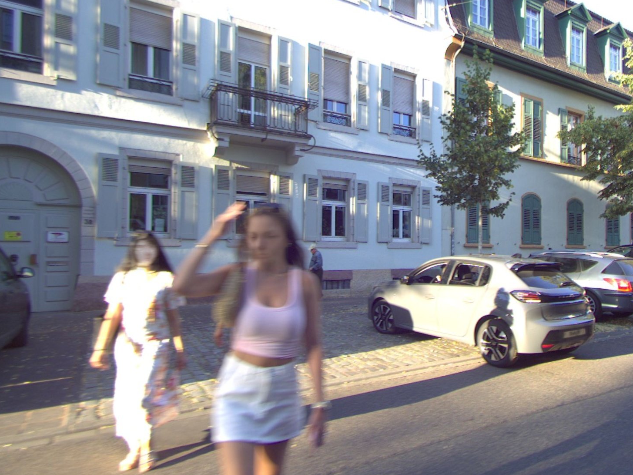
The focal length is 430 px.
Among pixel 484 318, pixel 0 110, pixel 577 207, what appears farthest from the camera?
pixel 577 207

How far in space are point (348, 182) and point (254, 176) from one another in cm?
303

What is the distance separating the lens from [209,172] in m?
11.7

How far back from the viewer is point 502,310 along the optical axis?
17.8 feet

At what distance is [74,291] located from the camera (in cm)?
1037

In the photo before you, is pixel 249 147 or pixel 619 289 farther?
pixel 249 147

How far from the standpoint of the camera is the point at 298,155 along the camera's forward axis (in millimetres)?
12850

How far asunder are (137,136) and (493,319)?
927cm

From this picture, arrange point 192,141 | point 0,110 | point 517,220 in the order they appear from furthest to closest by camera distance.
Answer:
point 517,220, point 192,141, point 0,110

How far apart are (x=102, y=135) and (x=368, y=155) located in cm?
747

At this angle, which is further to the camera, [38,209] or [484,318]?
[38,209]

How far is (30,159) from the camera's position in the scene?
33.7ft

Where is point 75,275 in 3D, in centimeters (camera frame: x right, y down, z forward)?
(-548, 84, 1038)

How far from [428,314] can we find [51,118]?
9.26 meters

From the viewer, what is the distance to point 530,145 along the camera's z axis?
17576 mm

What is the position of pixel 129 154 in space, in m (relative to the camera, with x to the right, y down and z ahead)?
(-4.56, -1.95, 11.07)

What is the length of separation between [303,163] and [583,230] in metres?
14.7

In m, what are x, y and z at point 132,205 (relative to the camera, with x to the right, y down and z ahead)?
(-4.69, -0.79, 11.54)

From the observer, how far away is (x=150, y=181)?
12.8m

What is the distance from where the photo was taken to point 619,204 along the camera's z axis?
52.2ft

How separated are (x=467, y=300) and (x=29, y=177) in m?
9.83

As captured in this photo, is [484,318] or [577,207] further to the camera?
[577,207]

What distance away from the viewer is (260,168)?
12.5 metres
